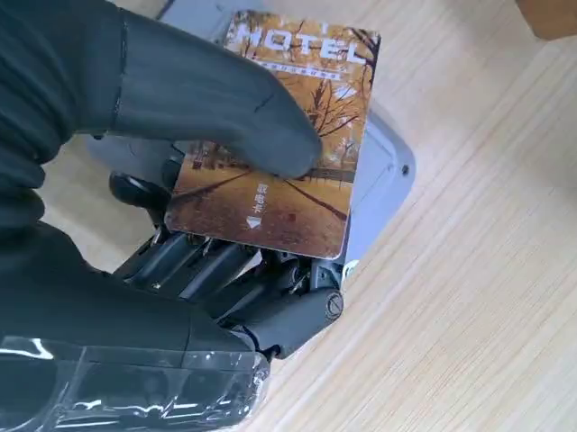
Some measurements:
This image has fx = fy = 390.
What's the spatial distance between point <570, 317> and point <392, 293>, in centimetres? 14.6 cm
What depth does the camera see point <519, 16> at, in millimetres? 195 mm
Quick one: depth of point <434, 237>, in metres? 0.216 m
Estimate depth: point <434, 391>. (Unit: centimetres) 24.1 cm
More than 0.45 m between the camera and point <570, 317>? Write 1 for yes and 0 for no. 0
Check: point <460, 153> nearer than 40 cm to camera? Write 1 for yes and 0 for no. 1
